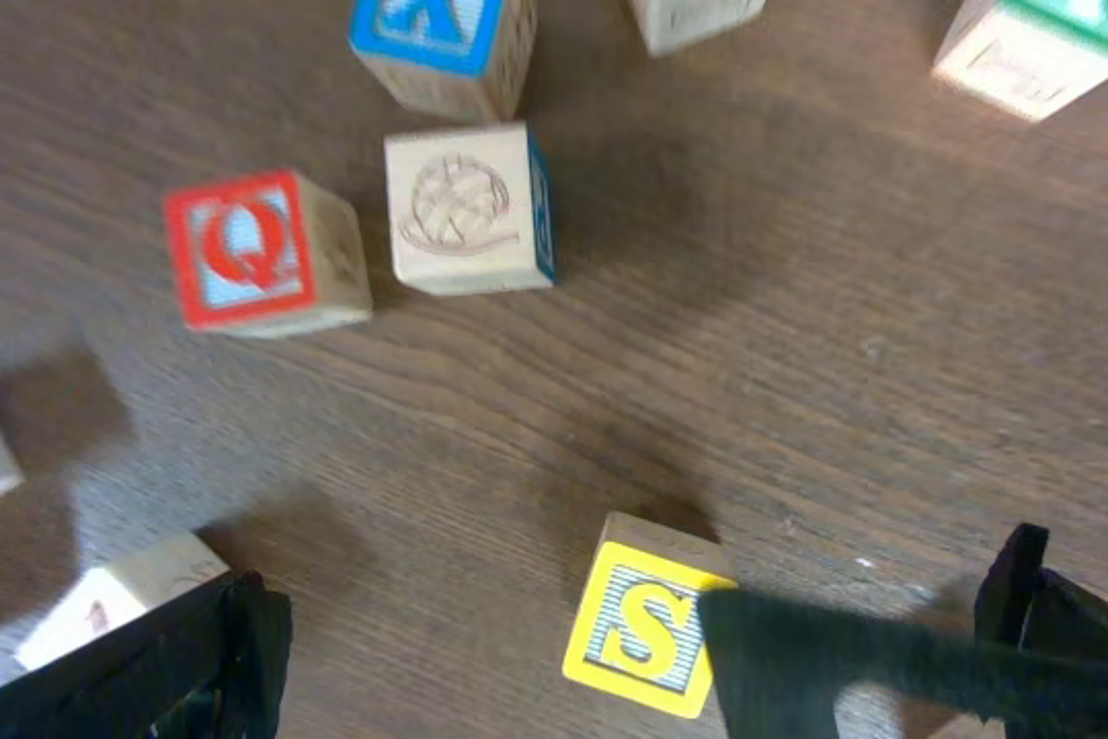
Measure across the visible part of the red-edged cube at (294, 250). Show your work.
Physical span ≈ 4.2 cm
Opposite edges: (177, 272), (360, 239)
Span in pixels = √((360 - 177)² + (272 - 239)²) = 186 px
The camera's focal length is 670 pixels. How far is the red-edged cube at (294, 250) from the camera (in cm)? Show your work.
Depth = focal length × physical span / span in pixels = 670 × 4.2 / 186 = 15.1 cm
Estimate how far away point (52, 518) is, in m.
0.18
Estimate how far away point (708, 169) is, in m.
0.17
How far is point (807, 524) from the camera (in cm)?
16.7
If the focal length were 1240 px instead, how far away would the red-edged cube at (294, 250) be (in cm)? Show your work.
Depth = focal length × physical span / span in pixels = 1240 × 4.2 / 186 = 28.0 cm
